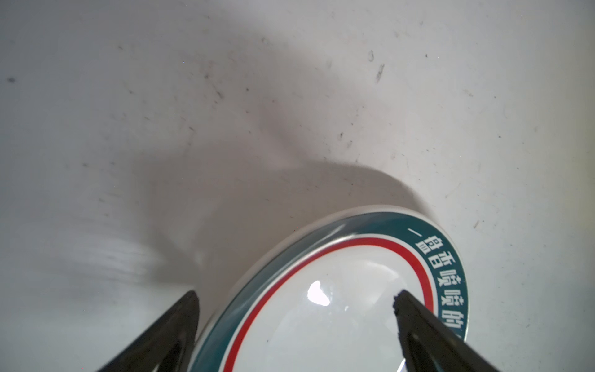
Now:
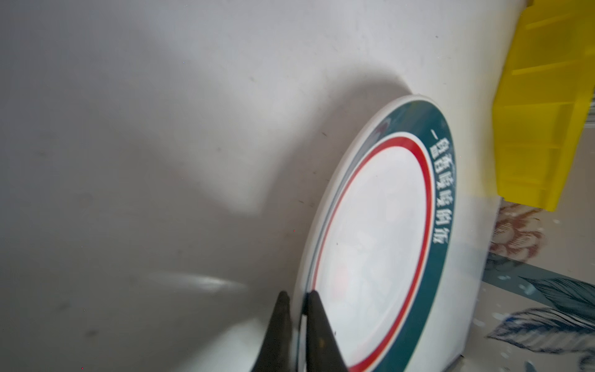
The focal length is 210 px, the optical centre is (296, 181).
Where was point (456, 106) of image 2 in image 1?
[540, 182]
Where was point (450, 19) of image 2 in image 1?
[518, 114]
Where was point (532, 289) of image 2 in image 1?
out of view
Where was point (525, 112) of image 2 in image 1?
out of view
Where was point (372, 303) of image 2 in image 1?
out of view
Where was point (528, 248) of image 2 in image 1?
out of view
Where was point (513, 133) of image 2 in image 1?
out of view
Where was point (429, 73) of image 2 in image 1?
[489, 176]
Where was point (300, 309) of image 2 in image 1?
moved
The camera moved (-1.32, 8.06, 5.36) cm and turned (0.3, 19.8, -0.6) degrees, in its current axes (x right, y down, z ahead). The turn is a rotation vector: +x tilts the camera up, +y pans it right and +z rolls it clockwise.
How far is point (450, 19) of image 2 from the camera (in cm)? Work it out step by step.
Match in image 1: (518, 114)
Lens distortion: small, but non-square pixels can throw off triangulation
Depth by eye: about 18.2 cm
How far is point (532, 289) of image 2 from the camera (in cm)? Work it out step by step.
Match in image 1: out of view, so can't triangulate
Depth by eye: about 57.4 cm
